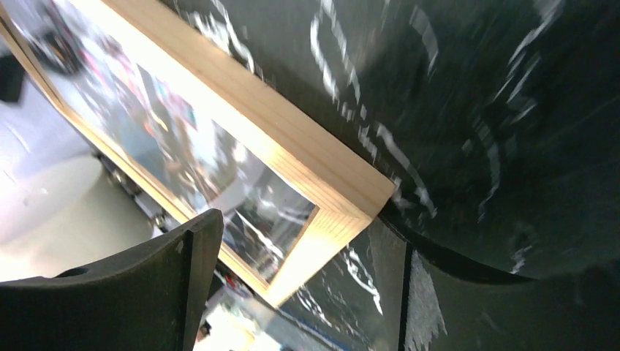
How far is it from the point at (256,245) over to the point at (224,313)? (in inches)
~35.7 in
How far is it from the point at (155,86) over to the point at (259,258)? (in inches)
~7.8 in
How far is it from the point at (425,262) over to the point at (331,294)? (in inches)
~8.5 in
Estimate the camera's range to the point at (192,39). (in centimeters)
~14.1 cm
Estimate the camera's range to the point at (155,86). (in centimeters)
~20.8 cm
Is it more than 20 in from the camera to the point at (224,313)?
yes
